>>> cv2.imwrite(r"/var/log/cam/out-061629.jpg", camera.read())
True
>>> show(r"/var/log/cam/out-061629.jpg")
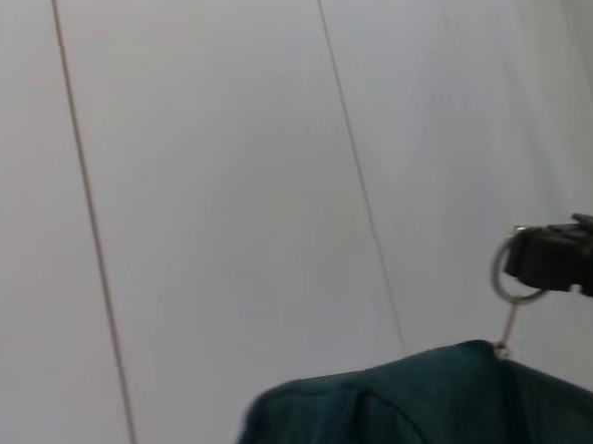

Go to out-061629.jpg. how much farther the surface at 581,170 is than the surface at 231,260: 75.6 cm
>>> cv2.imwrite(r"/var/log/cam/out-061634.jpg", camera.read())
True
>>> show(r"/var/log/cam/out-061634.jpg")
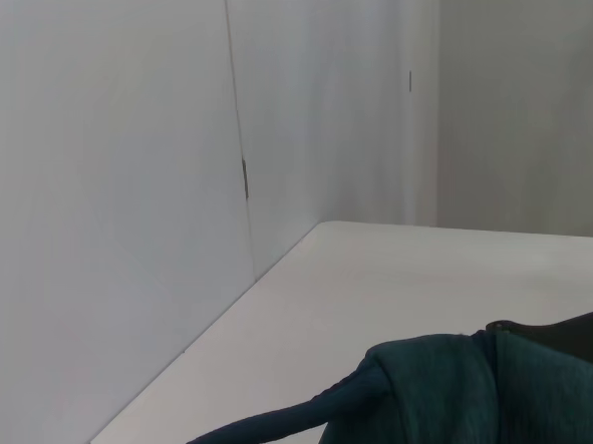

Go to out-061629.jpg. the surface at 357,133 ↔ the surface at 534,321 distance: 45.4 cm
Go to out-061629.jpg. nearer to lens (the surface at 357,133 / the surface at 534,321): The surface at 357,133
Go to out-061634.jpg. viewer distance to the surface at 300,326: 62.2 cm
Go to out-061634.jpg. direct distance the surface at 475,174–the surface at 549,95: 26.4 cm
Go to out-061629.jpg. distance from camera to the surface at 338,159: 73.2 cm
